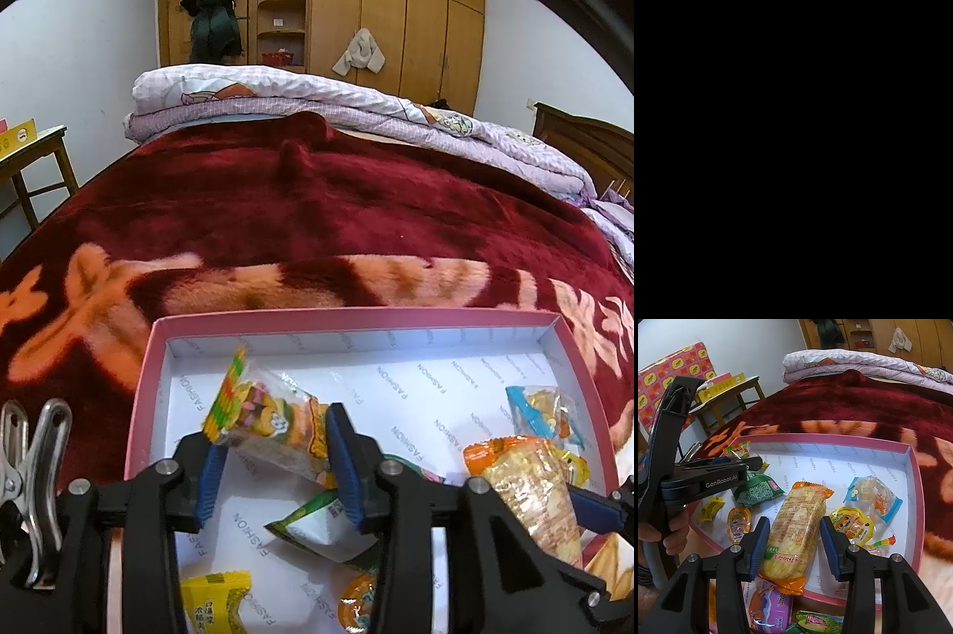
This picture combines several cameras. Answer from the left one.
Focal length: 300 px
> the camera and the multicoloured sweet packet @ (274, 420) more than 14 cm apart?
No
> Please estimate how far the multicoloured sweet packet @ (274, 420) lies from pixel (177, 261). Measure in cm.
16.0
> Quick one: depth of pixel (316, 248)? Measure in cm.
23.5
> Given pixel (283, 248) and pixel (156, 98), return the one farther from the camera.
pixel (156, 98)
> Between pixel (186, 456) and pixel (469, 402), what's closest to the camera?
pixel (186, 456)
> Using depth, how far is pixel (156, 98) from pixel (519, 277)? Measure in cm.
92.6
> From this vantage point, how far off is pixel (177, 261)? Measure in cm.
20.2
> What distance is pixel (519, 277) from the camera at? Measure in cm.
22.3
